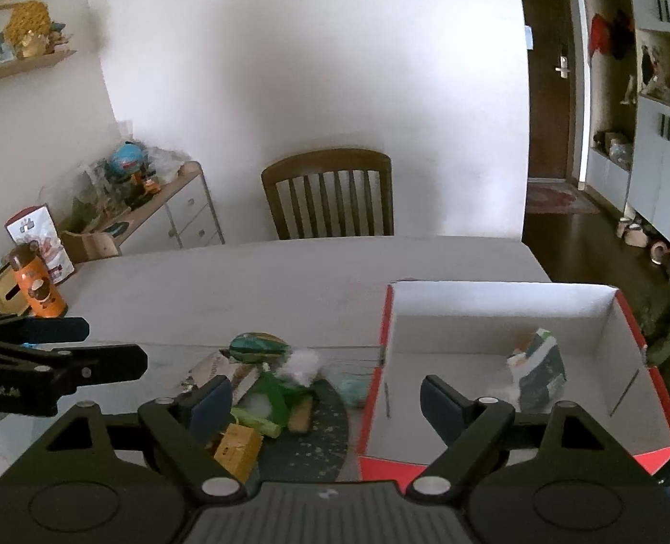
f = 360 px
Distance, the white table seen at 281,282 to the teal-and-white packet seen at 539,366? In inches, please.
17.0 inches.
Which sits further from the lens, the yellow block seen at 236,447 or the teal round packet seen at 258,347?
The teal round packet.
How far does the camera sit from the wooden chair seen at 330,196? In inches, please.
50.9 inches.
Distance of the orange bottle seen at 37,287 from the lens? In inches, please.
22.7 inches.
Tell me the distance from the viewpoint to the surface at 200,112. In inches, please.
48.1 inches.
